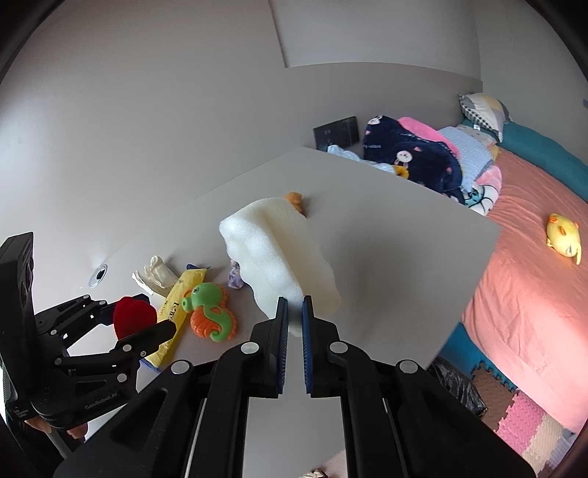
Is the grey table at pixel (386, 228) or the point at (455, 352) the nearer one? the grey table at pixel (386, 228)
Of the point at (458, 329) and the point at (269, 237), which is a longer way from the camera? the point at (458, 329)
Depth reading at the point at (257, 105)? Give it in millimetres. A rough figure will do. about 428 millimetres
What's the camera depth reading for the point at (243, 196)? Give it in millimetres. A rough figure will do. about 418 millimetres
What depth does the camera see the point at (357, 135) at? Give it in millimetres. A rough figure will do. about 635 millimetres
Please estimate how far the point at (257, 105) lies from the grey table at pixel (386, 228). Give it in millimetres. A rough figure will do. about 388 millimetres
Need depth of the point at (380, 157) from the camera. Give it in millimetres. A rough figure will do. about 554 millimetres
